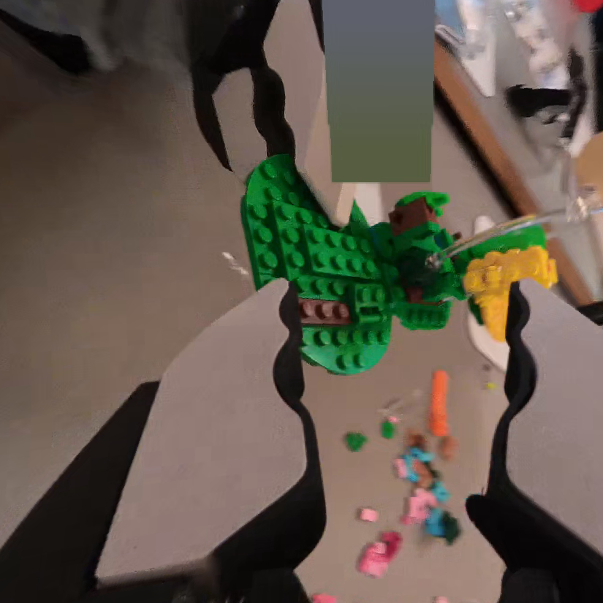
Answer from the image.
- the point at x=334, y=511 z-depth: 382 mm
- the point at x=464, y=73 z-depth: 673 mm
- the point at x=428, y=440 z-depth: 481 mm
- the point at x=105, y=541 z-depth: 71 mm
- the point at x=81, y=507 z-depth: 77 mm
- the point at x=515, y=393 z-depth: 93 mm
